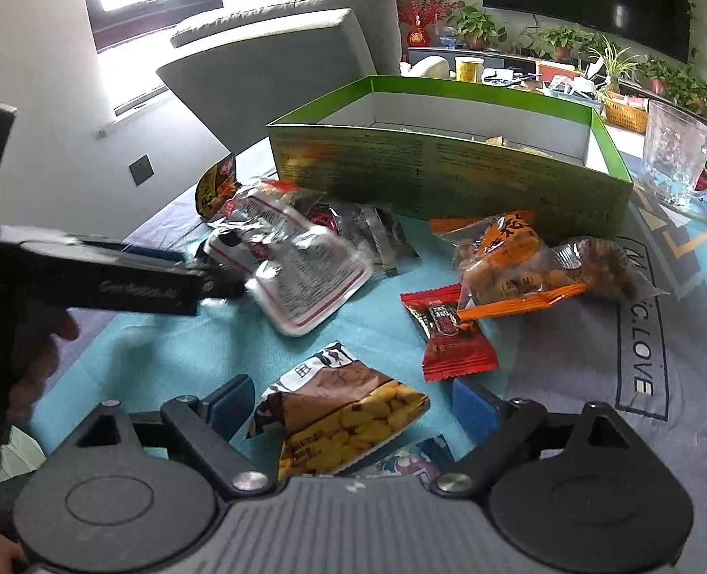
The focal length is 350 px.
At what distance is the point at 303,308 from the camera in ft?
0.64

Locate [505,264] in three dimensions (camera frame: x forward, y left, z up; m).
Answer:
(0.167, -0.078, 0.012)

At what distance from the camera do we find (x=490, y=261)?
0.561 ft

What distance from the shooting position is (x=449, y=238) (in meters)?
0.21

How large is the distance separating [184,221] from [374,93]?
10.96 inches

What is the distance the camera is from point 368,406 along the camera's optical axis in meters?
0.13

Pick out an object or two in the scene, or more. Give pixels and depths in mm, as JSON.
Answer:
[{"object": "yellow snack bag", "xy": [345, 422], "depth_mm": 124}]

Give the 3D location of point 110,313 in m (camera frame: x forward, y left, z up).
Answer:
(0.218, 0.185, -0.019)

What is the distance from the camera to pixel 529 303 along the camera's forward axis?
156 mm

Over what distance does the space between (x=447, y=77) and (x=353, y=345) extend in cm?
114.8

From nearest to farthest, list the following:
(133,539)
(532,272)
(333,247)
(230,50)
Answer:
(133,539) → (532,272) → (333,247) → (230,50)

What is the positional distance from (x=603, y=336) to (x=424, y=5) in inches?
103.17

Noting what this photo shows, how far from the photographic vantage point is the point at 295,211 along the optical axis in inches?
8.99

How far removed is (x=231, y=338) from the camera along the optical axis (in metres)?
0.19

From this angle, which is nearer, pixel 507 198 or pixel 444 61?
pixel 507 198

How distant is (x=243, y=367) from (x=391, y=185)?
16.2 cm

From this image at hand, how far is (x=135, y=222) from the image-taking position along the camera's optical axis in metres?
1.06

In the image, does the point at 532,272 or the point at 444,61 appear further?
the point at 444,61
